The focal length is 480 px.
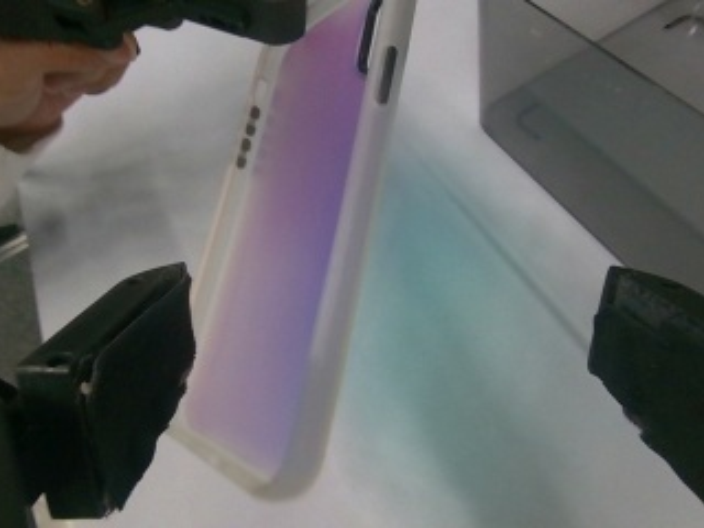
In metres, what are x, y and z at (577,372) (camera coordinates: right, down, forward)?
(0.099, 0.048, 0.211)

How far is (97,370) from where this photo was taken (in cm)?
6.2

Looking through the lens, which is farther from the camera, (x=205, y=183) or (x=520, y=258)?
(x=205, y=183)

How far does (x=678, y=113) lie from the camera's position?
0.152 meters

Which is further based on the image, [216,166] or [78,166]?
[78,166]

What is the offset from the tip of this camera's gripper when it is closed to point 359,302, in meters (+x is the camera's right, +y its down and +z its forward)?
(-0.003, 0.014, 0.138)

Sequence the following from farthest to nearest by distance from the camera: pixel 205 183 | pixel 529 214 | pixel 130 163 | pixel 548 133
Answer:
pixel 130 163, pixel 205 183, pixel 529 214, pixel 548 133

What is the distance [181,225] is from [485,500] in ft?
0.754

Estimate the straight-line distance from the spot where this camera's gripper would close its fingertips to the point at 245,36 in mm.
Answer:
108

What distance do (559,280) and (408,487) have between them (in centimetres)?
11.9

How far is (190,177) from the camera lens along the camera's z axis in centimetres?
32.1

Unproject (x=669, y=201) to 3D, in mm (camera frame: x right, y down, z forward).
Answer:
(117, -23, 177)

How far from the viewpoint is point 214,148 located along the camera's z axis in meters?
0.329

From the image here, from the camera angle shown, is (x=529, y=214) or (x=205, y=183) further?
(x=205, y=183)

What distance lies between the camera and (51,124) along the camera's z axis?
230mm

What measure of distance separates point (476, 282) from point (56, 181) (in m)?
0.313

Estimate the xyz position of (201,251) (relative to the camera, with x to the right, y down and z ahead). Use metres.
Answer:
(-0.092, -0.007, 0.289)

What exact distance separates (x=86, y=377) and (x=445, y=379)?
0.184 m

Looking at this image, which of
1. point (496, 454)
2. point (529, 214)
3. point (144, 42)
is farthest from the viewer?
point (144, 42)

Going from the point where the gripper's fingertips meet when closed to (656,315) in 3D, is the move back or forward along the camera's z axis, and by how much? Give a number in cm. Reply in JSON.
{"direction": "back", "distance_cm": 3.7}

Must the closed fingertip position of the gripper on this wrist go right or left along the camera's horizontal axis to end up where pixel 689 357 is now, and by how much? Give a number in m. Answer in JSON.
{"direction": "right", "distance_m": 0.043}

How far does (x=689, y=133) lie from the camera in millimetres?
152

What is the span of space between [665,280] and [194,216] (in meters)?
0.272

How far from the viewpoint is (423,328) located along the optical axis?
0.236 m

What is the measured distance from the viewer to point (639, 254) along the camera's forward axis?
21.1 centimetres

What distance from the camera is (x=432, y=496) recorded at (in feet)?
0.661

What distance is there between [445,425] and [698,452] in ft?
0.496
